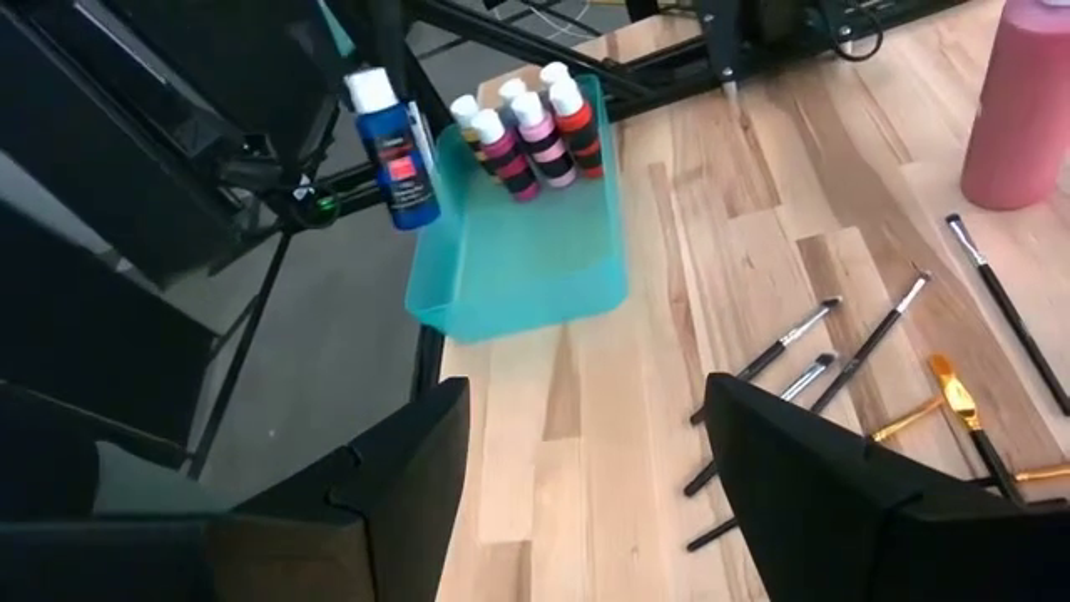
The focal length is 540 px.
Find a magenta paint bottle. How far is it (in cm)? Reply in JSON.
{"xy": [537, 127], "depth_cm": 51.0}
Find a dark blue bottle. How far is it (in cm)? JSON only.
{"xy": [385, 127], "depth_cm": 32.7}
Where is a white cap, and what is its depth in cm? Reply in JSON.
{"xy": [365, 82], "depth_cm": 31.6}
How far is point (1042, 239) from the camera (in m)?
0.349
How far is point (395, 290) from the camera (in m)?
1.938
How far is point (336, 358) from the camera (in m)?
1.856
